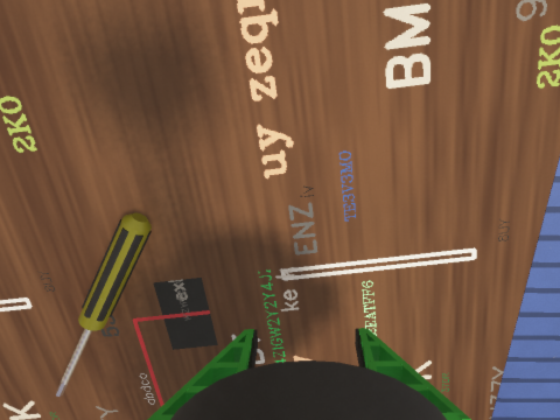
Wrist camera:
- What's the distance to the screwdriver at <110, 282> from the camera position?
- Roughly 199 mm.
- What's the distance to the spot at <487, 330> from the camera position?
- Roughly 218 mm.
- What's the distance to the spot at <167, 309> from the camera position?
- Roughly 220 mm.
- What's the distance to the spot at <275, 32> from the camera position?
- Roughly 167 mm.
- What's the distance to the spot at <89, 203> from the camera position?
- Roughly 199 mm.
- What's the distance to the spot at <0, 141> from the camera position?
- Roughly 189 mm.
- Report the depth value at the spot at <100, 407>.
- Close to 247 mm.
